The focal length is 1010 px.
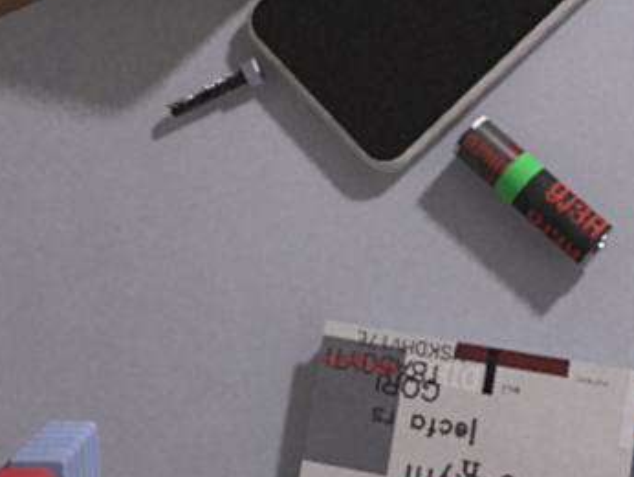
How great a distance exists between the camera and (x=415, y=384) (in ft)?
0.953

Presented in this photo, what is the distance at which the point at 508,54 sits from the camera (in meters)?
0.297

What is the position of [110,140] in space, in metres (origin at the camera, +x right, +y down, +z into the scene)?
(-0.067, -0.032, 0.335)

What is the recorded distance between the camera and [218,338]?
0.318 metres

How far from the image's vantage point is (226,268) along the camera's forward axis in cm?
32.0

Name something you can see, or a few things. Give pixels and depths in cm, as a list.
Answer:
- battery (532, 189): 28.5 cm
- bolt (218, 88): 32.1 cm

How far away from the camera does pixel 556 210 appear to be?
11.11 inches

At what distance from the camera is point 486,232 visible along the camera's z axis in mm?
301

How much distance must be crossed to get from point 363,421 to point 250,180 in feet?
0.276

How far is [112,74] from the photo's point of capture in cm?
33.7

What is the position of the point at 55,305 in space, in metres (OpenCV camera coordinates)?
(-0.085, 0.022, 0.333)

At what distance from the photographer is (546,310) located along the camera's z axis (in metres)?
0.294
